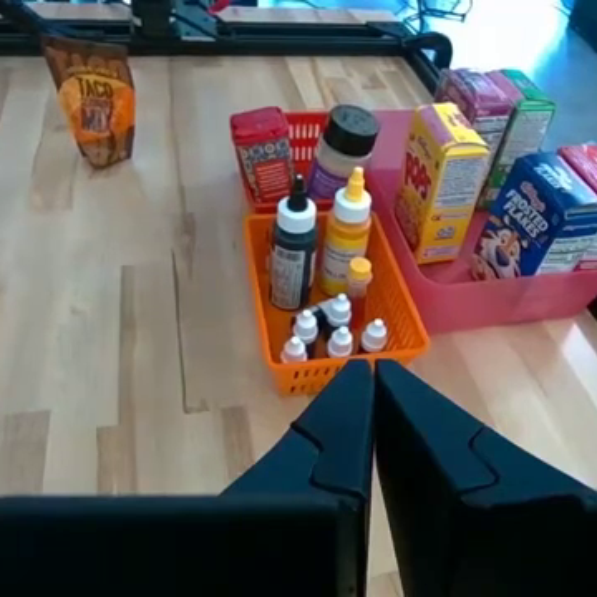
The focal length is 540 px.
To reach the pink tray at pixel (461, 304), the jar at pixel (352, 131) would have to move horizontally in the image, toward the right.
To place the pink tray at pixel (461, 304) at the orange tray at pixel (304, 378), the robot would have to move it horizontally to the left in the image.
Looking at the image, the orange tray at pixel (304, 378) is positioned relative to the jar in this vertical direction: down.
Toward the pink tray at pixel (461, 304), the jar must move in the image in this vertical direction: down.
